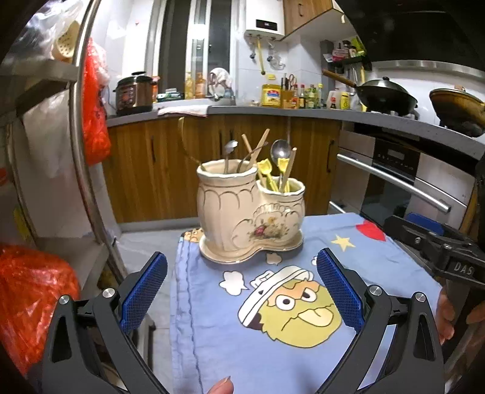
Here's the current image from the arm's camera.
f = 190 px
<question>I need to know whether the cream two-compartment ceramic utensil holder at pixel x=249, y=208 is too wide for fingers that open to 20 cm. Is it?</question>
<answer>No.</answer>
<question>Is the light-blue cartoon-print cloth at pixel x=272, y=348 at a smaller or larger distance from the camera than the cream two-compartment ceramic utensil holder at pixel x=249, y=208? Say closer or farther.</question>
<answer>Closer.</answer>
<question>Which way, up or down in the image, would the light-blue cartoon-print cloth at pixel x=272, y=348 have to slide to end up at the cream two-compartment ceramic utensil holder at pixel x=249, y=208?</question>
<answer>Up.</answer>
